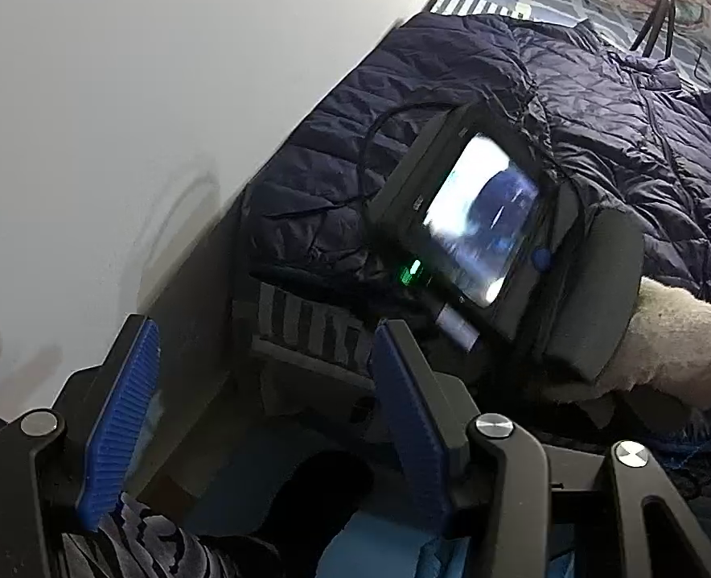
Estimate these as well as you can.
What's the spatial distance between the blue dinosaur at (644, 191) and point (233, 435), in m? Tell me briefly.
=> I don't see a blue dinosaur.
